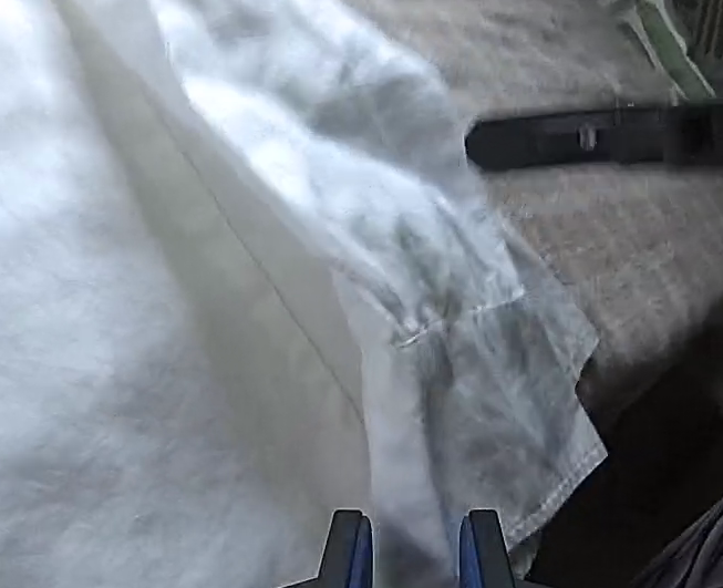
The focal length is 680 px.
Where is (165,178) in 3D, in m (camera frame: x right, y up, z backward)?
(-0.047, 0.028, -0.157)

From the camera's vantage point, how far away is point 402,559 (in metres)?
0.125

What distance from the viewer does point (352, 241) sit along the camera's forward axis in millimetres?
149

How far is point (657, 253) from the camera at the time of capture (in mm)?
327

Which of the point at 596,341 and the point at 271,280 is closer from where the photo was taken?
the point at 271,280

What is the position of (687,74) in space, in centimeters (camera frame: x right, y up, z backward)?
(31.6, 22.4, -59.8)

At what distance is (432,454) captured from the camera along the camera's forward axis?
5.36 inches

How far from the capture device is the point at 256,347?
0.149m

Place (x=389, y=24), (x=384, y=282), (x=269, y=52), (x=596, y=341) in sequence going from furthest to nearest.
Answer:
(x=389, y=24)
(x=596, y=341)
(x=269, y=52)
(x=384, y=282)

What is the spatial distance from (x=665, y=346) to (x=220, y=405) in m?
0.220

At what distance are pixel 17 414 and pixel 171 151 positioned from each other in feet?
0.258

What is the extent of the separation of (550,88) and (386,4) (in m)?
0.117

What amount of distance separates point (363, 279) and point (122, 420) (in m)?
0.057

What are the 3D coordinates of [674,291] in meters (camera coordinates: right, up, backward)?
(0.155, 0.003, -0.315)

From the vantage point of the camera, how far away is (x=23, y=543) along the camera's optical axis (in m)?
0.098

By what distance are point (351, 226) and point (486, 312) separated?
1.58 inches

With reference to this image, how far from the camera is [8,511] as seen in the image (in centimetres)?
9.9

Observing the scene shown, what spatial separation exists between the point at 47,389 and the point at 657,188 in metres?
0.364

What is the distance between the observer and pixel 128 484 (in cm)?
11.5

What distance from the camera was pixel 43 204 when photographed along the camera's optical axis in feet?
0.436

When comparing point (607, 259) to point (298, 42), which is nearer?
point (298, 42)

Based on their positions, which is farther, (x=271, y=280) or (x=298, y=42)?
(x=298, y=42)

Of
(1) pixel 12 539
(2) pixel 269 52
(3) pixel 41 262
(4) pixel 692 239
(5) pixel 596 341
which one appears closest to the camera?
(1) pixel 12 539
